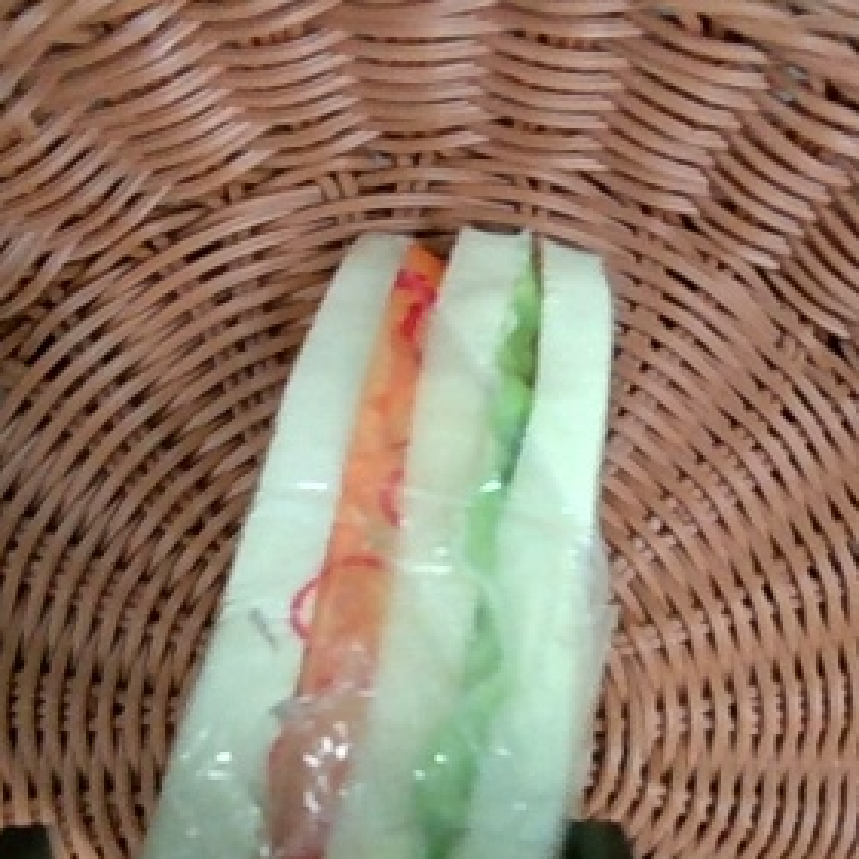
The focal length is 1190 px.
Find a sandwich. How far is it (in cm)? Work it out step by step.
Position in the image: (398, 713)
Edges: (207, 654), (591, 730)
Span in pixels = sqrt((591 - 207)^2 + (730 - 654)^2) = 391 px
Real span ≈ 5.4 cm
Depth = focal length * real span / span in pixels = 1190 * 5.4 / 391 = 16.4 cm
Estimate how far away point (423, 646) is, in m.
0.157
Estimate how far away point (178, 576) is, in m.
0.221
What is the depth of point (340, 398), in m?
0.179
